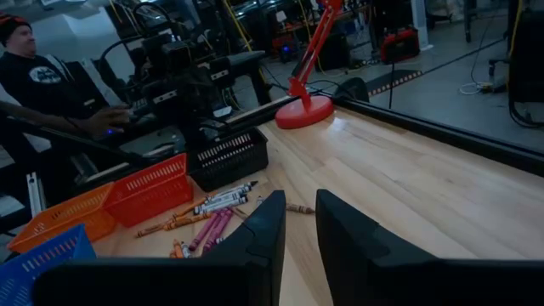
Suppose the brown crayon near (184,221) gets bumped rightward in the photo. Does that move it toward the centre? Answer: yes
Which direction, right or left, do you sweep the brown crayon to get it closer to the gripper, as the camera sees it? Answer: right
